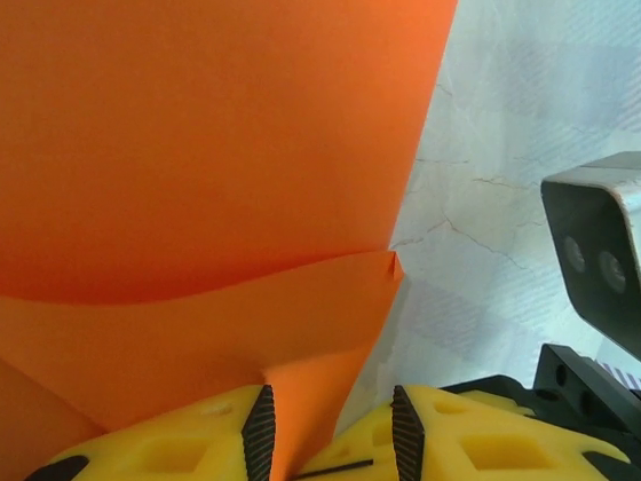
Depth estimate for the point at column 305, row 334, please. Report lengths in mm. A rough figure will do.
91 mm
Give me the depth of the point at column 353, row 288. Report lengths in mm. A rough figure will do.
95 mm
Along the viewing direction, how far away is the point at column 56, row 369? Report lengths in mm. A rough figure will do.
63 mm
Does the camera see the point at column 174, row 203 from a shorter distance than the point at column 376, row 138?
yes
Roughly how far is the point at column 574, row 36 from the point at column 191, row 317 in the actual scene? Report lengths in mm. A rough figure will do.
163 mm
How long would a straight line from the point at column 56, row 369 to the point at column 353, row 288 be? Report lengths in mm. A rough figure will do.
55 mm
